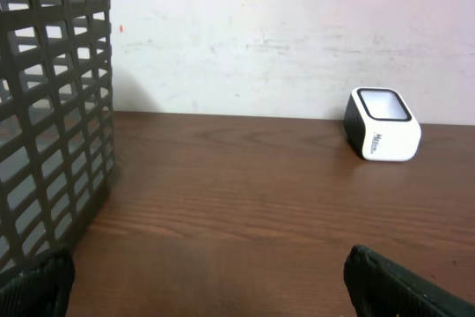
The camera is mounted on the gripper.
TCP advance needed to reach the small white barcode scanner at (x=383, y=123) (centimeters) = 34.9
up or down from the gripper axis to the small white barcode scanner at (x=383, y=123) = down
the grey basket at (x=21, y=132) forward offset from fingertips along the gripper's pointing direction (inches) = 4.1
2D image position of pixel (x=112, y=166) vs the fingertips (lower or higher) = higher
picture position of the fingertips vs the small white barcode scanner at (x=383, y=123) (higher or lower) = lower
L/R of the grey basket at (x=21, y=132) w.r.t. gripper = left
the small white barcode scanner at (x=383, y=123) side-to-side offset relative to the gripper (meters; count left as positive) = -0.272
